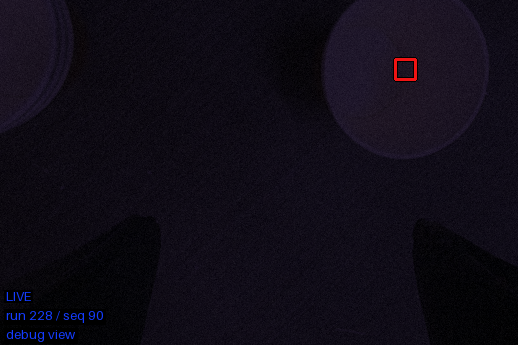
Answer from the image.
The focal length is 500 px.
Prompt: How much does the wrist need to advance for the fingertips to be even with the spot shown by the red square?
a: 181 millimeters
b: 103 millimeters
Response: a

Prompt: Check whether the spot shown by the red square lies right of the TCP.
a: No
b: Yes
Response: b

